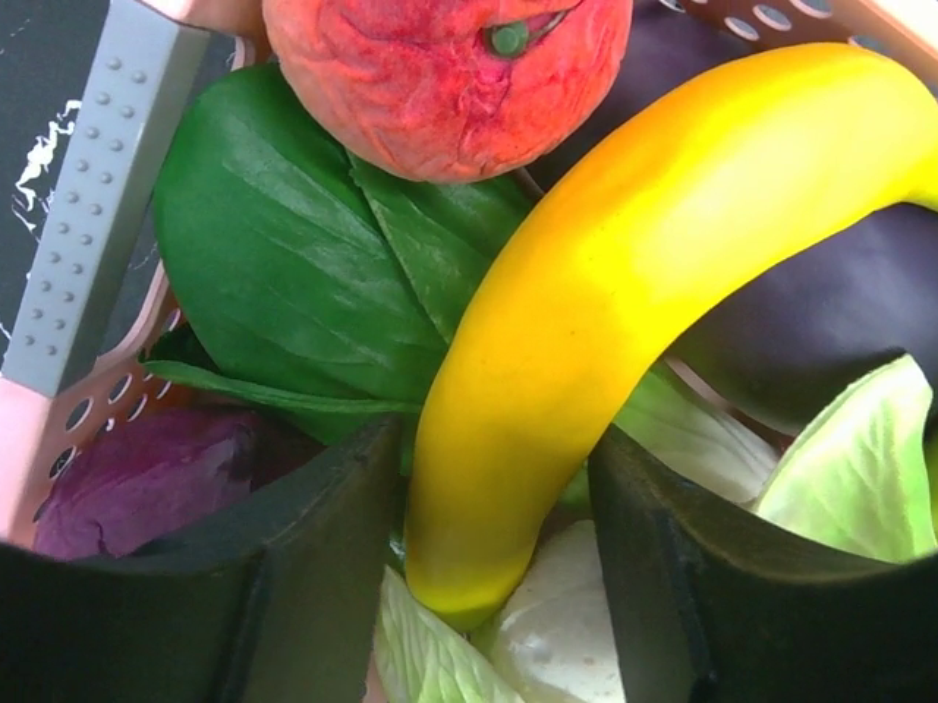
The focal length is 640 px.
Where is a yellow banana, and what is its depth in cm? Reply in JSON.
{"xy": [802, 138], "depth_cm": 9.7}
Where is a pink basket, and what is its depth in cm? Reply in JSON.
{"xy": [43, 425], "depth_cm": 13.2}
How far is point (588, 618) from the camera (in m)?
0.134
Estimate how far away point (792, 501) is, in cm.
12.5
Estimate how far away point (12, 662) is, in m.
0.037
